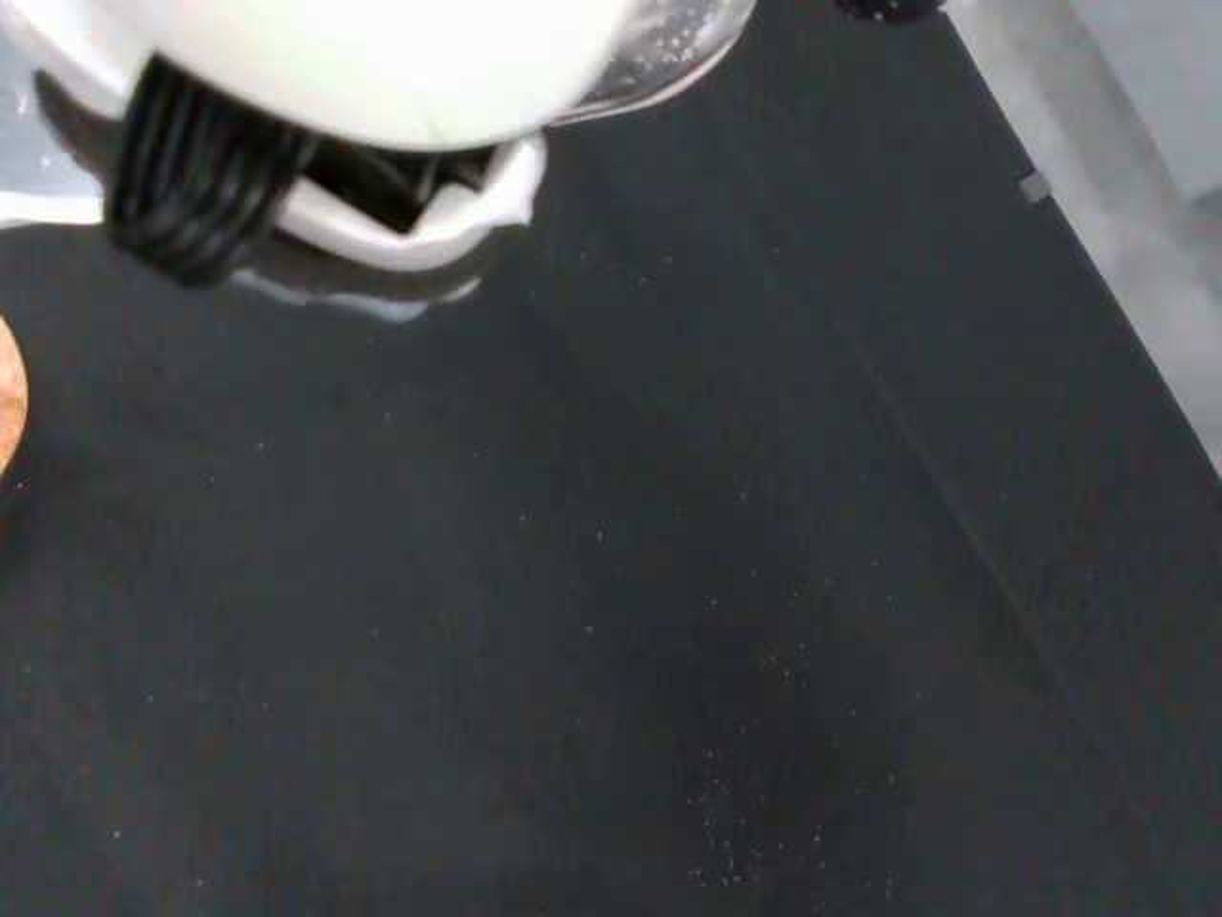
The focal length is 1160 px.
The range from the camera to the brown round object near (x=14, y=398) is 27.5 cm.
